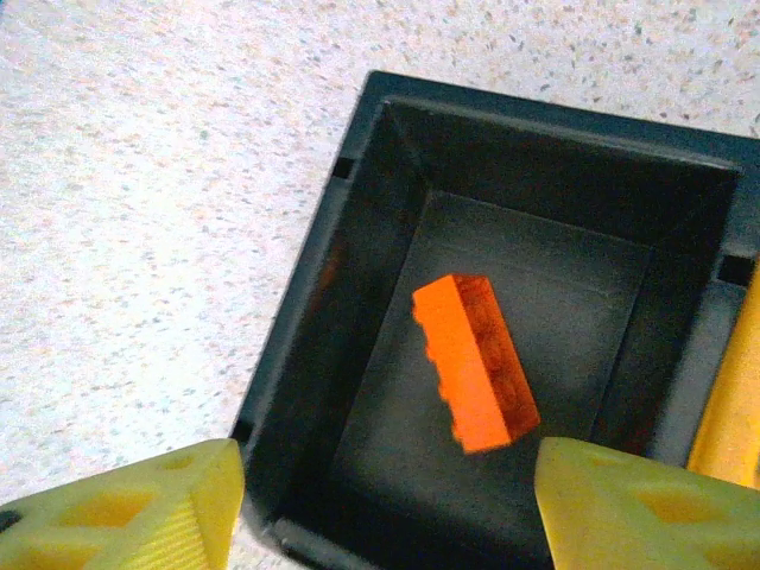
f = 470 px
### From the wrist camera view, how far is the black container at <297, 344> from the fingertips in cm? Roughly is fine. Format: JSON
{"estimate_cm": 6}

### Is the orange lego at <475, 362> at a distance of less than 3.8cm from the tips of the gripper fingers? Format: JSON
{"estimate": false}

